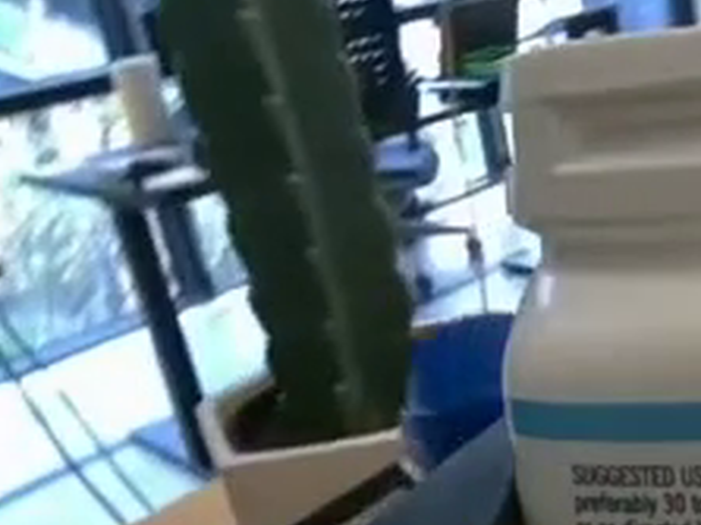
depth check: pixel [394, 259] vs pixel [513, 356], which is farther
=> Pixel [394, 259] is deeper.
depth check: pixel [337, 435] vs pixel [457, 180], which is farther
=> Pixel [457, 180] is deeper.
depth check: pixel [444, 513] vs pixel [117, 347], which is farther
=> Pixel [117, 347] is deeper.
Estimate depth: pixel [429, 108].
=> About 261.9 centimetres from the camera.
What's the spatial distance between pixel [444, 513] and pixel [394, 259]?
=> It's about 38.9 centimetres.
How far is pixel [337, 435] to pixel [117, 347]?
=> Looks like 334.4 centimetres.
